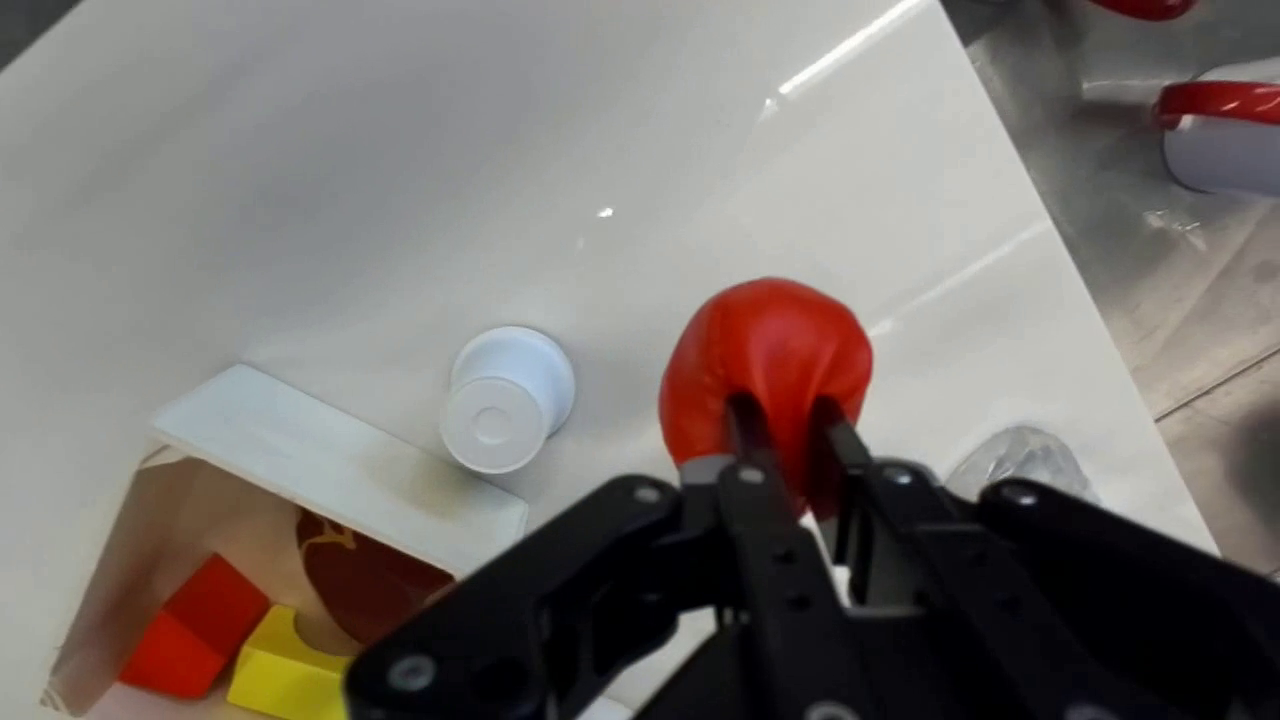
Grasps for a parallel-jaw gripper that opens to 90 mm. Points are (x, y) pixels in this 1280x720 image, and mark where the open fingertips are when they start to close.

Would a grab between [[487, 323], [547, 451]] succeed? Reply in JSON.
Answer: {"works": true}

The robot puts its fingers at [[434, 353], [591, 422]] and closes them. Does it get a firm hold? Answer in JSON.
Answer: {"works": true}

